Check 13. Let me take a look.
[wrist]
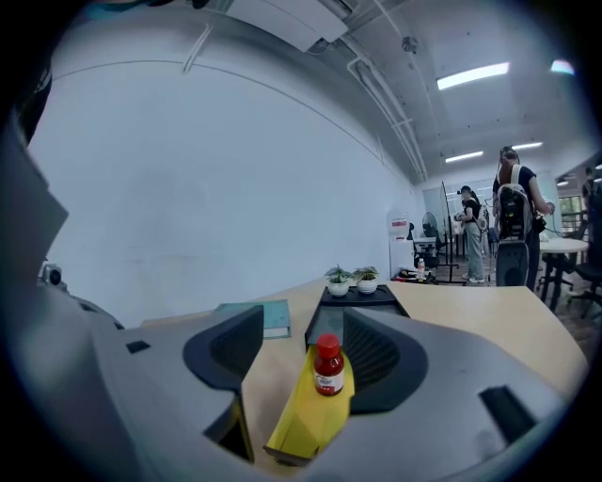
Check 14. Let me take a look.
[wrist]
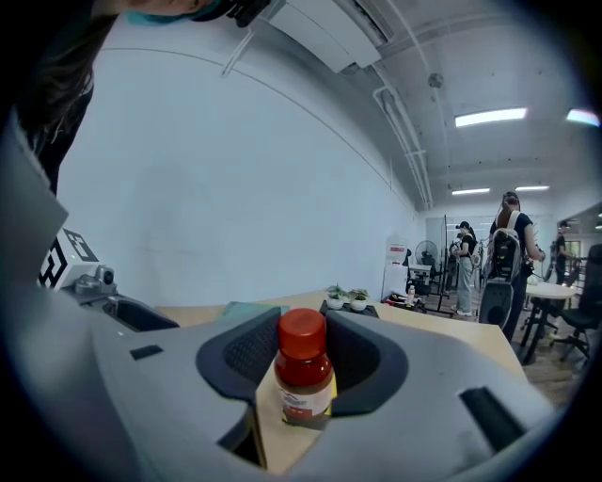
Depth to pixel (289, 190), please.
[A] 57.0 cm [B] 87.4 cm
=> [B] 87.4 cm
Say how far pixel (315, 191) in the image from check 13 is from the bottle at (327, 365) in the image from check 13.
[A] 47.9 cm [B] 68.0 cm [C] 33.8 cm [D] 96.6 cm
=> [D] 96.6 cm
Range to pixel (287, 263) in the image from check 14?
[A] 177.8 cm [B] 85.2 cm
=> [B] 85.2 cm
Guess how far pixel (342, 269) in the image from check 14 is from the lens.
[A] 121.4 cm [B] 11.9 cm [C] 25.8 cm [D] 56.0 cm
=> [A] 121.4 cm
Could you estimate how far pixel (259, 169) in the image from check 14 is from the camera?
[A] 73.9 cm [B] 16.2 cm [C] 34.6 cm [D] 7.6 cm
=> [A] 73.9 cm
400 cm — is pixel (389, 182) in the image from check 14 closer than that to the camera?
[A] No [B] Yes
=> [B] Yes
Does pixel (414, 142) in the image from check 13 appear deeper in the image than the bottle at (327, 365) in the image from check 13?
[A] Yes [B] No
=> [A] Yes
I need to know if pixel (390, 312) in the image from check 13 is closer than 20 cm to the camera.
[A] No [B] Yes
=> [A] No
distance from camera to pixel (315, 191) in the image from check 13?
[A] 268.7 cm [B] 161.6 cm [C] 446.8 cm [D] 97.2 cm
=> [D] 97.2 cm
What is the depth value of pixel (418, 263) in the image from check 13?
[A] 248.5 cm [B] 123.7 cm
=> [B] 123.7 cm
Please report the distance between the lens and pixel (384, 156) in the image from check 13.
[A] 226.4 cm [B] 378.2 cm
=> [A] 226.4 cm
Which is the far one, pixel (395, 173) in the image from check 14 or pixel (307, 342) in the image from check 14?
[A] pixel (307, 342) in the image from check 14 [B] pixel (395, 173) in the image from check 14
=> [B] pixel (395, 173) in the image from check 14
